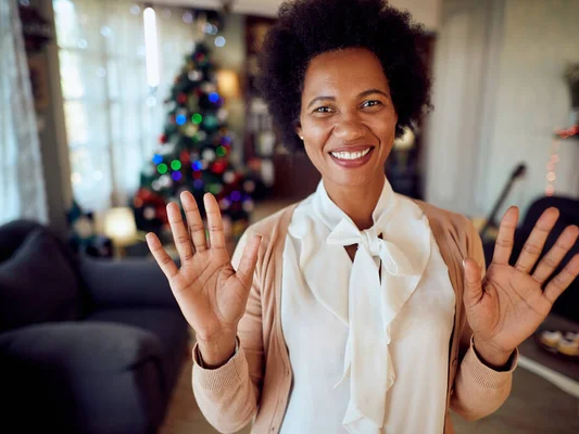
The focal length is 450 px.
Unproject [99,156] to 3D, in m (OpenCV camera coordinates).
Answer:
(-1.52, -0.48, 3.55)

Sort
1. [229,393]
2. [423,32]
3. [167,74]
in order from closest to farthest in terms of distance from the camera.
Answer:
1. [229,393]
2. [423,32]
3. [167,74]

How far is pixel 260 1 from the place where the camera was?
382cm

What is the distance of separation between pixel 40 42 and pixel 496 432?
9.94 feet

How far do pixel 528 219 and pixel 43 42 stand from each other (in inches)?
128

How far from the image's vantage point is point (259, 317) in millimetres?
863

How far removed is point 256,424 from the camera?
86 cm

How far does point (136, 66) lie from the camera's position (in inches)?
154

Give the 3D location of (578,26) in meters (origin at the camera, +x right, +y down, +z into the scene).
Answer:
(2.64, -1.74, 4.17)

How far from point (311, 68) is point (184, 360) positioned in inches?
65.7

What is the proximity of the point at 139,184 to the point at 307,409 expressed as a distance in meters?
3.63

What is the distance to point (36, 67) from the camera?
2.73m

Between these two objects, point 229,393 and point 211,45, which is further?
point 211,45

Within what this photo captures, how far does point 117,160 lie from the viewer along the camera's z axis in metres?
3.83

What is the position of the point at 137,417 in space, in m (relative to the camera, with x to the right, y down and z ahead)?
(-0.52, 0.69, 1.53)

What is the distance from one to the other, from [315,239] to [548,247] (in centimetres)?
207

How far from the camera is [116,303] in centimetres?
224

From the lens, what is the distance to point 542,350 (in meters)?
1.86

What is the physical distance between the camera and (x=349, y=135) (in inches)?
31.7

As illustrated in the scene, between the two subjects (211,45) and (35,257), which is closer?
(35,257)

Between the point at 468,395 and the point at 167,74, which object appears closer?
the point at 468,395

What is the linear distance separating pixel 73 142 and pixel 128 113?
0.79 meters

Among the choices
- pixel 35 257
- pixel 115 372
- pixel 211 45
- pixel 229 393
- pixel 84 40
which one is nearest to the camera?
pixel 229 393
